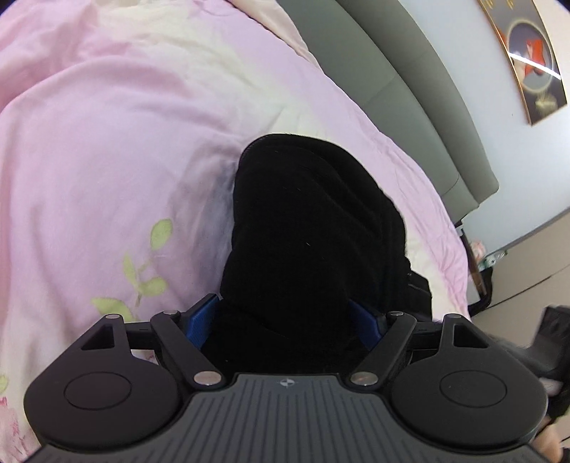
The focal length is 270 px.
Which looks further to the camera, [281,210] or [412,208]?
[412,208]

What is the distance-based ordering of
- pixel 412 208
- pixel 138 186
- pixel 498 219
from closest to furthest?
1. pixel 138 186
2. pixel 412 208
3. pixel 498 219

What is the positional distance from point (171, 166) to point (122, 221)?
6.0cm

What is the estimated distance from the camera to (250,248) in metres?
0.125

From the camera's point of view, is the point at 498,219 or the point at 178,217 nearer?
the point at 178,217

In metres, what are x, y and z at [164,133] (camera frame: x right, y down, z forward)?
(-0.097, -0.077, 0.183)

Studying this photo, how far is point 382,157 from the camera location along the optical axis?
0.703 metres

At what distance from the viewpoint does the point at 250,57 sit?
1.218 feet

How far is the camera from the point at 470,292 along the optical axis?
1452 mm

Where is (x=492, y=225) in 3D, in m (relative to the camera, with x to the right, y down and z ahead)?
(1.523, -0.039, 1.524)

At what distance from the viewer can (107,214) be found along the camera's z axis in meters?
0.131

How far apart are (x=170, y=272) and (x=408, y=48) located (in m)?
1.134

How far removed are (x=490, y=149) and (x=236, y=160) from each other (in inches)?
61.40

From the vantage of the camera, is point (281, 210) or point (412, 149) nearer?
point (281, 210)

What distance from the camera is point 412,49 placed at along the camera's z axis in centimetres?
78.8

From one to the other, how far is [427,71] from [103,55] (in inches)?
44.86

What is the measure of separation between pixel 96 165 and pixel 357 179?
173mm

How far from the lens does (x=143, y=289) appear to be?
13.5cm

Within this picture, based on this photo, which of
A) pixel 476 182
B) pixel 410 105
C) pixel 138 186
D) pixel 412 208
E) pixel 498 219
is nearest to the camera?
pixel 138 186

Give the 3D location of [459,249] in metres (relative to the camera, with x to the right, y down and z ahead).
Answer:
(0.736, 0.083, 0.959)

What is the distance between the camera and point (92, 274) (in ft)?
0.368

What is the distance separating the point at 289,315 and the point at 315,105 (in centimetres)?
47.1

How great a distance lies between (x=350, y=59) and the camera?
80.1 cm
